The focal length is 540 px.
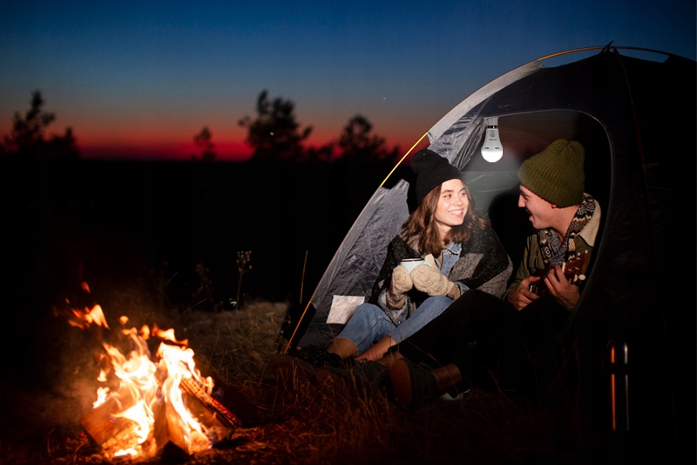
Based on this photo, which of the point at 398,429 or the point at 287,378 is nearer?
the point at 398,429

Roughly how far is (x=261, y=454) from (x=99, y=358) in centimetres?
158

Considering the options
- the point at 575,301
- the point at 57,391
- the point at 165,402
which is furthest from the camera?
the point at 57,391

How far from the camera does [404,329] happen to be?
337cm

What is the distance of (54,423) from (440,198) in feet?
8.90

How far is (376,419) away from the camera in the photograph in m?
2.68

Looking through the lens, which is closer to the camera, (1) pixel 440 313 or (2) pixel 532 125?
(1) pixel 440 313

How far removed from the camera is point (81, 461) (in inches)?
98.9

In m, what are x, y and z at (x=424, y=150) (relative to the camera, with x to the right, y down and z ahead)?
(0.53, -0.57, 3.71)

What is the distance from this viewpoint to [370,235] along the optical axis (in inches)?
161

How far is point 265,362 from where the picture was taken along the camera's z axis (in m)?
3.91

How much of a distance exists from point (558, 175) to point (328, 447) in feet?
6.74

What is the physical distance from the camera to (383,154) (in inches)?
582

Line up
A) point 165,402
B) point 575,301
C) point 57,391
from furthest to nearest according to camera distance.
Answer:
1. point 57,391
2. point 575,301
3. point 165,402

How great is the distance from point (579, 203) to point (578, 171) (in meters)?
0.20

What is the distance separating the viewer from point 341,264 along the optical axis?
4012 millimetres

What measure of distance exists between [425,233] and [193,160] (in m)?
11.5

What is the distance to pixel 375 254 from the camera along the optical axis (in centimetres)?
414

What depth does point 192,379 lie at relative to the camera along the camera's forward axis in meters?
2.65

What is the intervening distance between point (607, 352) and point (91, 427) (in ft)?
7.90

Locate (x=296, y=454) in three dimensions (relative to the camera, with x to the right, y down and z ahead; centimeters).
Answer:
(-24, 102, 247)

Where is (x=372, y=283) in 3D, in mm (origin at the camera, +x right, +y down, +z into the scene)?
(185, 390, 4141)

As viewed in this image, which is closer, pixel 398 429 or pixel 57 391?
pixel 398 429
